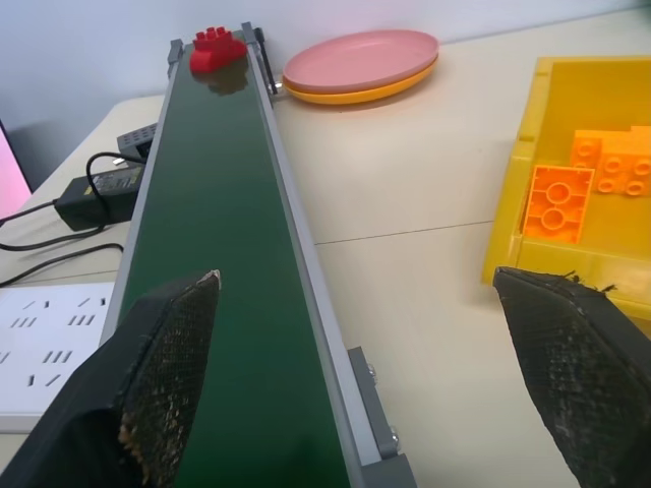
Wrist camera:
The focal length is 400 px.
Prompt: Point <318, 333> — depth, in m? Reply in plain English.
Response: The depth of point <318, 333> is 0.152 metres.

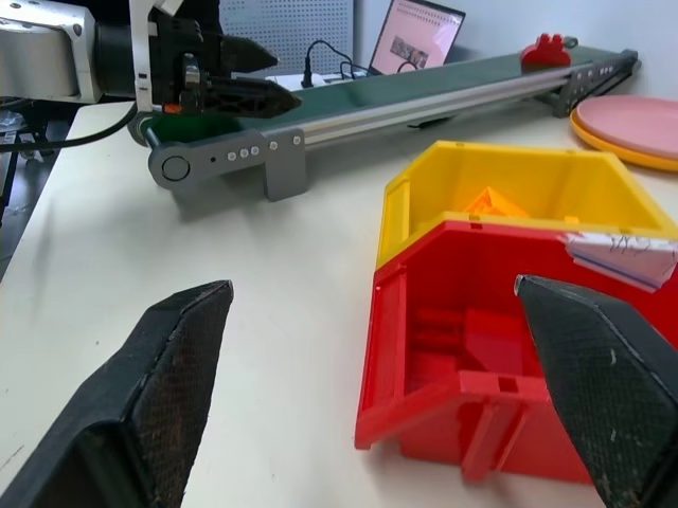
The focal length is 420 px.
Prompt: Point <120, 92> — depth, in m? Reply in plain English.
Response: The depth of point <120, 92> is 0.293 metres.

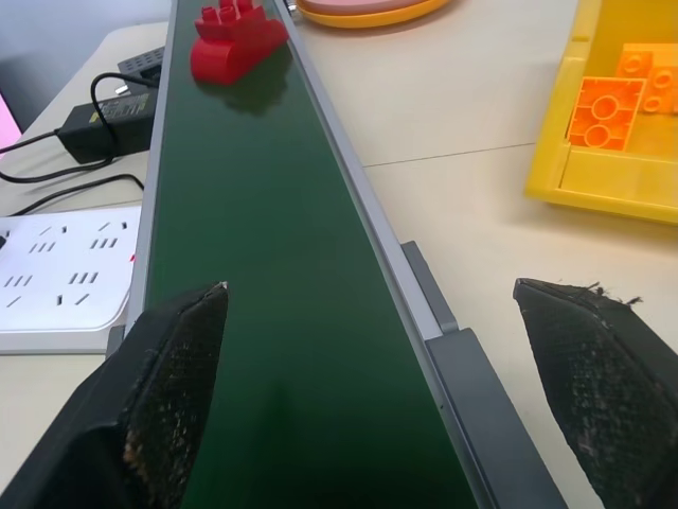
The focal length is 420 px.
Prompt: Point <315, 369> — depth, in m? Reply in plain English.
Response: The depth of point <315, 369> is 0.118 metres.

